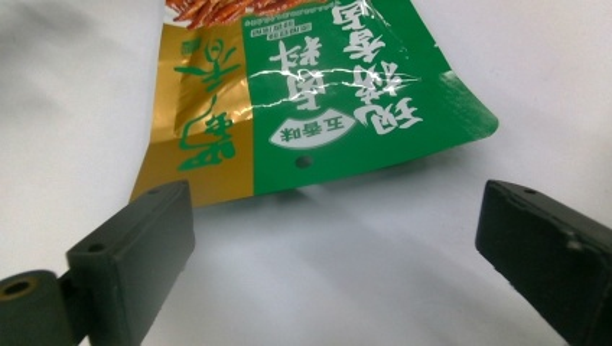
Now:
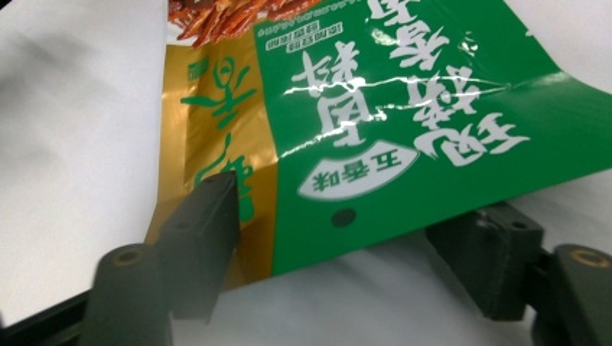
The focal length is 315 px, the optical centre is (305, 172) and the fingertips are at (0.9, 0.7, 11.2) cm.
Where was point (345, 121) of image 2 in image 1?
[307, 92]
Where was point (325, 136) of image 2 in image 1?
[291, 102]
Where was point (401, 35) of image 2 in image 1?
[353, 37]
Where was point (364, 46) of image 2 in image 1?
[325, 42]
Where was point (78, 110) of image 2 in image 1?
[77, 70]
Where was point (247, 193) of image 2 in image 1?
[229, 139]
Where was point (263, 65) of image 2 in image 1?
[247, 47]
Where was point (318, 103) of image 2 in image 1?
[287, 78]
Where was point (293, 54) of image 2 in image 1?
[272, 41]
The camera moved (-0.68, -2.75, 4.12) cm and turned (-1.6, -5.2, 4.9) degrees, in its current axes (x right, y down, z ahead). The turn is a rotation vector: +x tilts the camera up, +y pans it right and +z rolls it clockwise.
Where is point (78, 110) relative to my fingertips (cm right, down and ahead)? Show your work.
Match in image 1: (77, 70)
Lens distortion: small
Without the rotation = (77, 70) rotated by (1.6, 5.2, -4.9) degrees = (109, 84)
Disparity in x = 109 − 78 = 31 px
Pixels from centre = 109 − 305 = -196 px
Depth = (focal length × move right − pixels from centre × move ahead) / disparity = (315 × (-0.68) − (-196) × 4.12) / 31 = (-214.2 − (-807.52)) / 31 = 593.32 / 31 = 19.1 cm
Right of the camera ≈ -13.9 cm
Down from the camera ≈ -3.9 cm
Offset = (right, down, depth) − fingertips = (-13.9, -3.9, 19.1) − (0.9, 0.7, 11.2) = (-14.8, -4.6, 7.9) cm
Between the fingers? no
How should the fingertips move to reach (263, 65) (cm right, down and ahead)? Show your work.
Match in image 1: (247, 47)
Lens distortion: small
Without the rotation = (247, 47) rotated by (1.6, 5.2, -4.9) degrees = (265, 43)
Disparity in y = 43 − 65 = -22 px
Pixels from centre = 43 − 172 = -129 px
Depth = (focal length × move down − pixels from centre × move ahead) / disparity = (315 × (-2.75) − (-129) × 4.12) / (-22) = (-866.25 − (-531.48)) / (-22) = -334.77 / (-22) = 15.2 cm
Right of the camera = (x − centre x) × depth / focal length = (263 − 305) × 15.2 / 315 = -2.0 cm
Down from the camera = (y − centre y) × depth / focal length = (65 − 172) × 15.2 / 315 = -5.2 cm
Offset = (right, down, depth) − fingertips = (-2.0, -5.2, 15.2) − (0.9, 0.7, 11.2) = (-2.9, -5.9, 4.0) cm
Between the fingers? no
